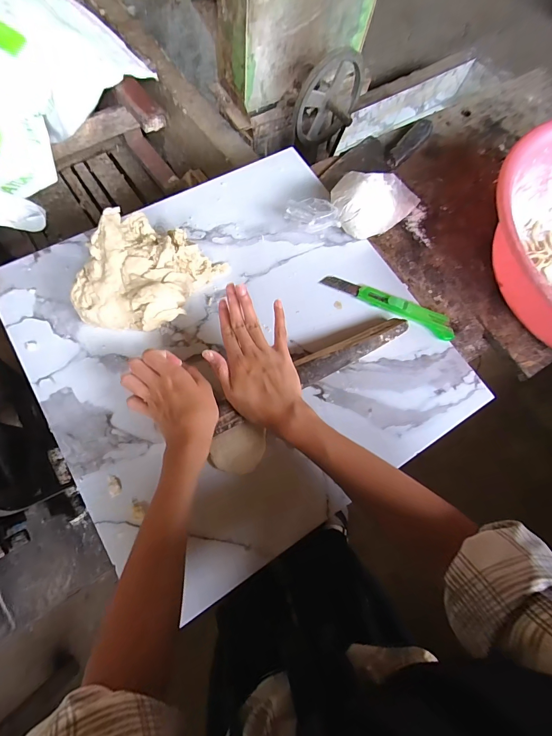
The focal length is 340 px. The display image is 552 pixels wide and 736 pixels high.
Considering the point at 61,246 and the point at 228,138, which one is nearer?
the point at 61,246

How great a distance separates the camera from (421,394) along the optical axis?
450 mm

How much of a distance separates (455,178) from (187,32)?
132.6 centimetres

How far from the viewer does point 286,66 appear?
0.77 m

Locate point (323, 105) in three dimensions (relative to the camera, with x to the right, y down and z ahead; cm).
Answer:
(11.4, -62.4, 80.8)

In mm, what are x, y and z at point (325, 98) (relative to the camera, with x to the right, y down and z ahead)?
(117, -631, 797)

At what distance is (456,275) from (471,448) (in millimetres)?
1153

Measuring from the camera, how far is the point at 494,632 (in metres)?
0.23

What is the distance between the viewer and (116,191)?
976 mm

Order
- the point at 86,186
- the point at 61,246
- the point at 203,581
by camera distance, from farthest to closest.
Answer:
the point at 86,186 > the point at 61,246 > the point at 203,581

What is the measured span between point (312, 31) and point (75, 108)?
1.793 ft

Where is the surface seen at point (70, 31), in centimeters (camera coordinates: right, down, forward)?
(-42.2, -69.1, 69.9)

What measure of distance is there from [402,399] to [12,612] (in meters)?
0.67

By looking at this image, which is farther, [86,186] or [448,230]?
[86,186]

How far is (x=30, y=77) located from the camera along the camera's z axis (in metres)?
0.65

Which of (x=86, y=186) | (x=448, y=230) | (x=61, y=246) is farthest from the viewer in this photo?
(x=86, y=186)

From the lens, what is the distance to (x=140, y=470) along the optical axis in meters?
0.39

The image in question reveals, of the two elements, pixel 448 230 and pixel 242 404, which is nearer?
pixel 242 404

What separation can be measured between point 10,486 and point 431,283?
621mm

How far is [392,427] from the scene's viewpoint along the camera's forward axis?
430 mm

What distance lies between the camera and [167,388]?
0.36 m

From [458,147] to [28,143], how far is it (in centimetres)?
84.1

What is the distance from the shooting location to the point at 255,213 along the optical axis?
51.2 cm
